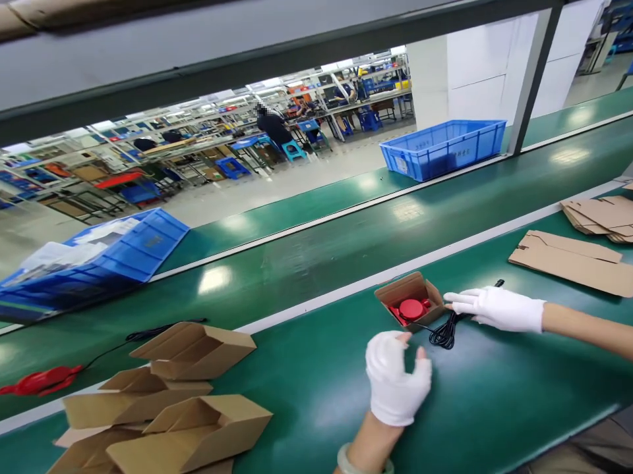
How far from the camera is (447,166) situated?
0.782 m

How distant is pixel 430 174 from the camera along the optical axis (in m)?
0.784

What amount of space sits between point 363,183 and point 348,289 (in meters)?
0.894

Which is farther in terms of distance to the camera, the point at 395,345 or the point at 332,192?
the point at 332,192

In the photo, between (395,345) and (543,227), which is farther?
(543,227)

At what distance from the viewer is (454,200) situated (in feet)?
2.246

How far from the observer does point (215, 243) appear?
113.6cm

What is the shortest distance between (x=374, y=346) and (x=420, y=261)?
304 millimetres

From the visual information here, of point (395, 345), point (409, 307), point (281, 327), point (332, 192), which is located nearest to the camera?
point (395, 345)

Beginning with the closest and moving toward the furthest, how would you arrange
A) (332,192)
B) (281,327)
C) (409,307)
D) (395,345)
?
(395,345)
(409,307)
(281,327)
(332,192)

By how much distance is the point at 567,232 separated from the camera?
0.343m

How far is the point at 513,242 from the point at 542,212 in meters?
0.182

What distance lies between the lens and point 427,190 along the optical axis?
79.3cm

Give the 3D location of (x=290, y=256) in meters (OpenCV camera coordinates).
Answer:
(-0.079, 0.088, 0.782)

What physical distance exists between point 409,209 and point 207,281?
0.795 m

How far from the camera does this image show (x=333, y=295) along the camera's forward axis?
0.541 meters

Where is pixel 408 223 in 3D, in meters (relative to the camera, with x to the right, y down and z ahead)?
(0.310, -0.063, 0.660)

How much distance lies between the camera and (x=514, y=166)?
2.352 feet

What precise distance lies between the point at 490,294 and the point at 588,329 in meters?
0.126

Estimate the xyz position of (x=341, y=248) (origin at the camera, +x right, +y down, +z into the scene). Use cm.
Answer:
(8.3, 4.9, 68.9)

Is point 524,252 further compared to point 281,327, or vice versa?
point 281,327

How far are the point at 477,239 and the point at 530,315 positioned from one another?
0.299 meters

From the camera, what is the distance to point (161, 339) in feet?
1.555
